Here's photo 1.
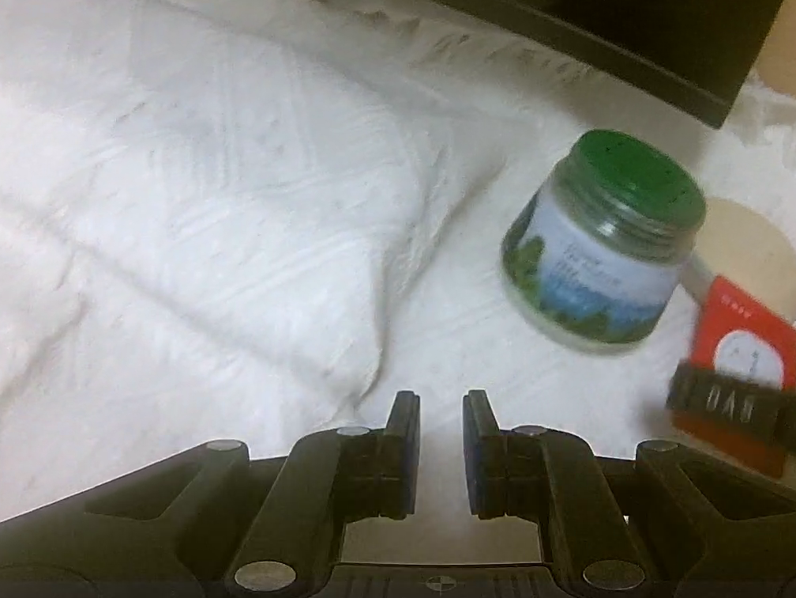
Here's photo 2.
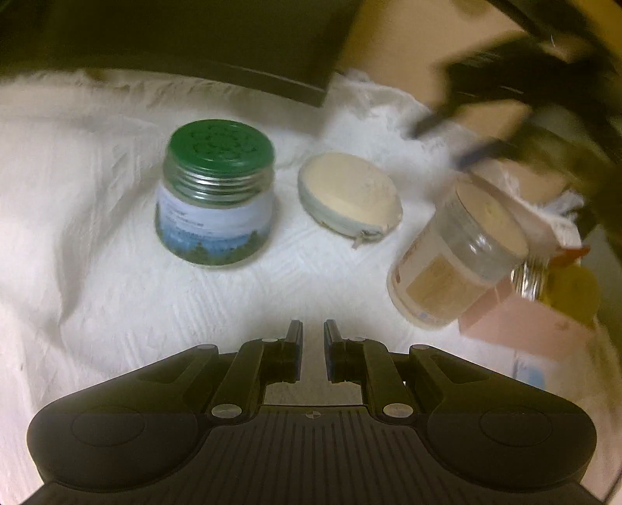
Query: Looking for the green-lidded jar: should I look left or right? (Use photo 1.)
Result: right
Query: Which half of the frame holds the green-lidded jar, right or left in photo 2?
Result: left
